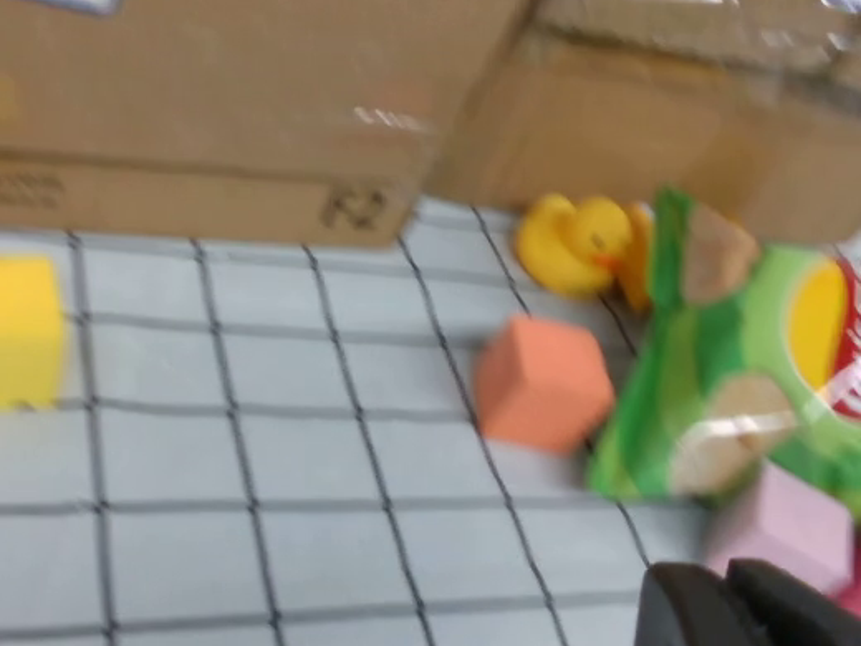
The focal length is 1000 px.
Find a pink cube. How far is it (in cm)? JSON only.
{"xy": [785, 522], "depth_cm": 35.6}
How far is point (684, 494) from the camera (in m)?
0.379
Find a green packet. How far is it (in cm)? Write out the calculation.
Position in the image: (745, 378)
Edge pixels: (724, 494), (786, 246)
Size in pixels = √((786 - 724)² + (494 - 246)²) = 256 px
True size ≈ 9.4 cm
Depth = focal length × true size / size in pixels = 1000 × 9.4 / 256 = 36.7 cm
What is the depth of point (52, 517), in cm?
29.7
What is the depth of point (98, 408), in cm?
33.0
